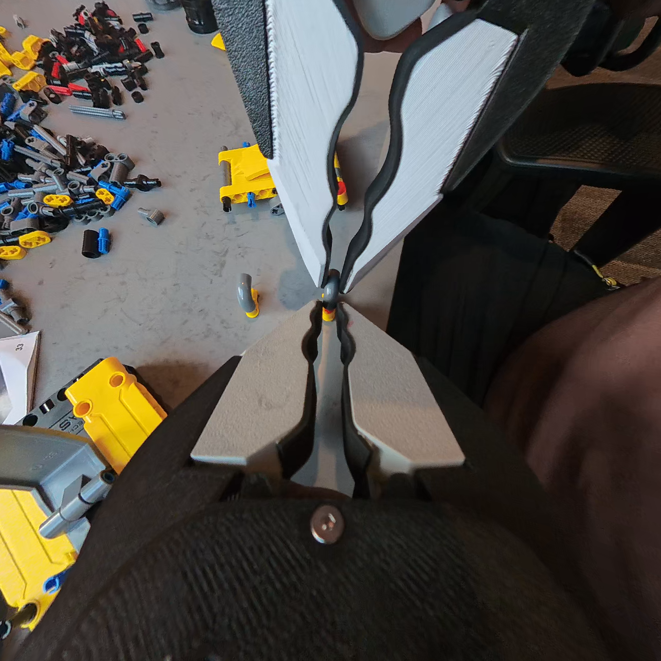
pixel column 177, row 81-to-pixel column 474, row 179 depth gap (centimeters):
42.6
pixel column 366, row 210-to-pixel column 629, row 349 depth gap (centimeters):
3.7
pixel column 434, row 635-to-pixel column 334, row 491 depth gap (centimeters):
9.7
est. distance pixel column 474, row 179 to pixel column 434, row 635 (centimeters):
80.0
pixel column 9, row 447 camera range (centimeters):
9.1
distance from pixel column 9, row 447 to pixel column 366, row 210 (centimeters):
14.8
pixel column 629, row 349 / pixel column 334, row 491 distance (centimeters):
17.2
